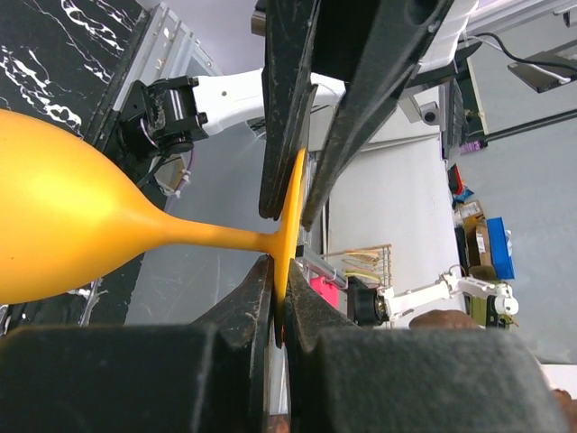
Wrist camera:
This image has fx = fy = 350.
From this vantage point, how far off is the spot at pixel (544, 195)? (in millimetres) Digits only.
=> 2288
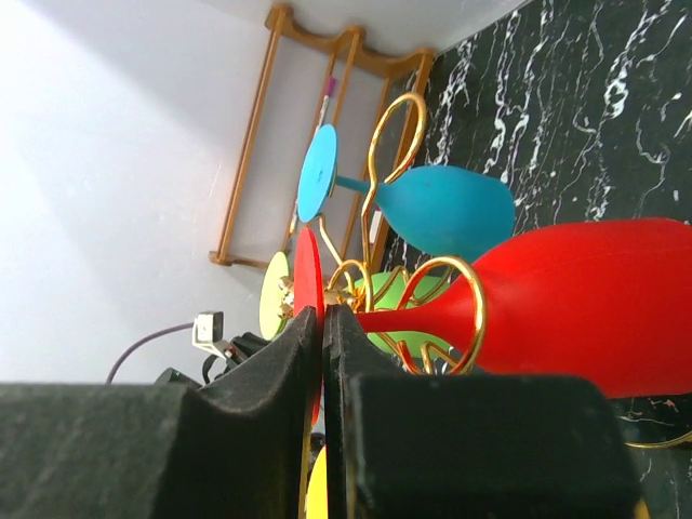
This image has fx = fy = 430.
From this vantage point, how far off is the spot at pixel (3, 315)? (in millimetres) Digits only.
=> 760
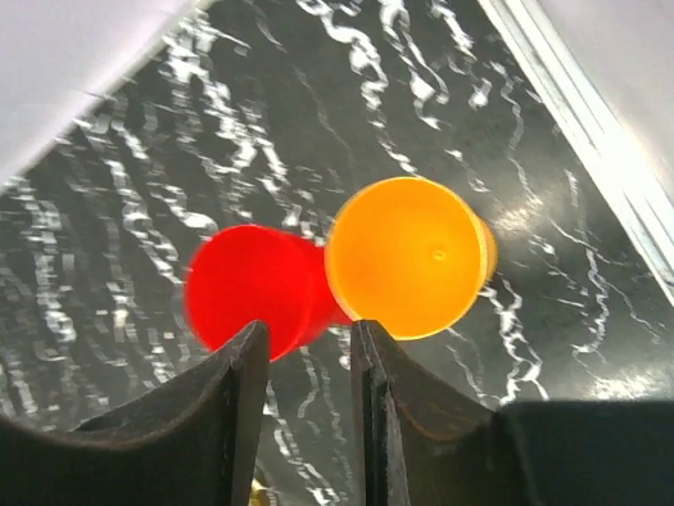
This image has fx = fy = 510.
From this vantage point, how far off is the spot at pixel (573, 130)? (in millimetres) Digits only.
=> 386
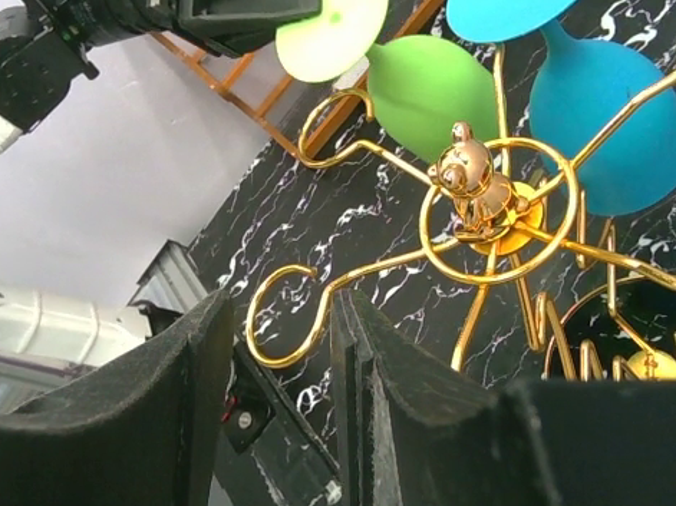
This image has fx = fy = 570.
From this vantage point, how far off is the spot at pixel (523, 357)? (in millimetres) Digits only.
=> 504
